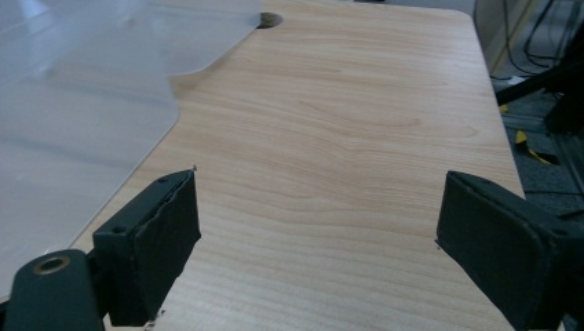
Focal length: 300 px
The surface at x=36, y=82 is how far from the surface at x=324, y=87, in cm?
Somewhere around 20.3 cm.
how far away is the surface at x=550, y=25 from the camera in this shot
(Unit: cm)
Around 111.1 cm.
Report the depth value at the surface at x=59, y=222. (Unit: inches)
Its depth is about 6.7 in.
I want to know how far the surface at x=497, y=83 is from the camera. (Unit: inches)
Somewhere near 41.9 in.
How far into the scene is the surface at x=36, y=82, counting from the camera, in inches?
Its depth is about 5.4 in.
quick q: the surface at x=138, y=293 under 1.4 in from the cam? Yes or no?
No.
